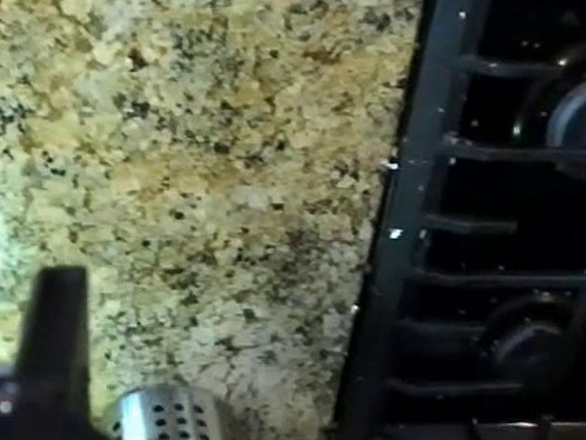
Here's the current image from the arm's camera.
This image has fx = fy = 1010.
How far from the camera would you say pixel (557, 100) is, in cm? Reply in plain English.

In camera coordinates, pixel (557, 100) has a depth of 70.6 centimeters.

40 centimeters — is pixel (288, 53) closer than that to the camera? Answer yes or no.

no

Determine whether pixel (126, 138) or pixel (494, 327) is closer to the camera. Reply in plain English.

Of pixel (126, 138) and pixel (494, 327), the shallower in depth is pixel (126, 138).

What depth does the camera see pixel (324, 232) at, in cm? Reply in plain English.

The distance between the lens and pixel (324, 232) is 73.0 centimeters.

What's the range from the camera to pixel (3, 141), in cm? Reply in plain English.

The distance from the camera to pixel (3, 141) is 63.8 centimeters.

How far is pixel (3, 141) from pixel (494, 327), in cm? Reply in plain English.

The vector from pixel (3, 141) to pixel (494, 327) has a length of 40.4 centimeters.

